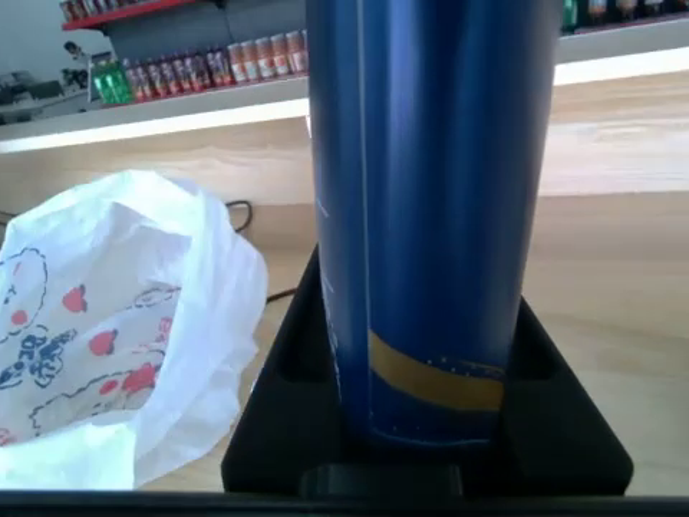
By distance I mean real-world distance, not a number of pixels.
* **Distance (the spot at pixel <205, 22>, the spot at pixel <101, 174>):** 200.9 cm
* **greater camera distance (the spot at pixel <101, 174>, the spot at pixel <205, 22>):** the spot at pixel <205, 22>
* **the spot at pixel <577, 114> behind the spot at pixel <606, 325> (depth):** 14.1 cm
